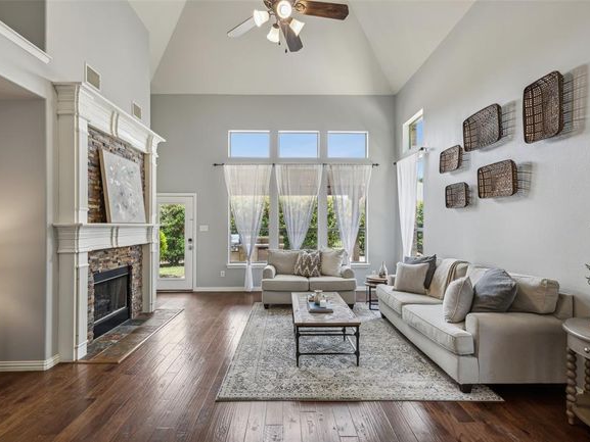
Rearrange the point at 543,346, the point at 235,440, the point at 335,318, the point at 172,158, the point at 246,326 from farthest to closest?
the point at 172,158 > the point at 246,326 > the point at 335,318 > the point at 543,346 > the point at 235,440

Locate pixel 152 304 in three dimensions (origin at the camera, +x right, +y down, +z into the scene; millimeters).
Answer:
(-2190, 1291, 5325)

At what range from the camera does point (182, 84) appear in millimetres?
6927

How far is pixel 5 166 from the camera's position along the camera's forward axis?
3169 millimetres

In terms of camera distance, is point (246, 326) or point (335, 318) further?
point (246, 326)

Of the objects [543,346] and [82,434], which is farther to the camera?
[543,346]

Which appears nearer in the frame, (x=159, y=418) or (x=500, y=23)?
(x=159, y=418)

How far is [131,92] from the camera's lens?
15.9 feet

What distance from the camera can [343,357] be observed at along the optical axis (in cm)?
351

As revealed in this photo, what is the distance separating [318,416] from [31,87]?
3606 millimetres

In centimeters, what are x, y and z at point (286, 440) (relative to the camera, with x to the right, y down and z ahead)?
(-5, 138, 218)

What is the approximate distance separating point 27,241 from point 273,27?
3.15 meters

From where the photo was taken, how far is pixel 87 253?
12.0ft

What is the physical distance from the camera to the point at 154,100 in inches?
279

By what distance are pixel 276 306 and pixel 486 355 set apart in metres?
3.50

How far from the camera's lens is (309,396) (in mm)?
2719

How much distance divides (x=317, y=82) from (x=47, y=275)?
568 centimetres

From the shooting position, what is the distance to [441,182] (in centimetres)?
518

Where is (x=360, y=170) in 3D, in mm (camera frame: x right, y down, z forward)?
(1331, -1020, 7137)

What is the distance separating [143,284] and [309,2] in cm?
435

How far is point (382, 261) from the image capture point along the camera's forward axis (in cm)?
723

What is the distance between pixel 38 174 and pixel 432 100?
17.3ft

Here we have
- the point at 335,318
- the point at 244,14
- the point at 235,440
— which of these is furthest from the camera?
the point at 244,14
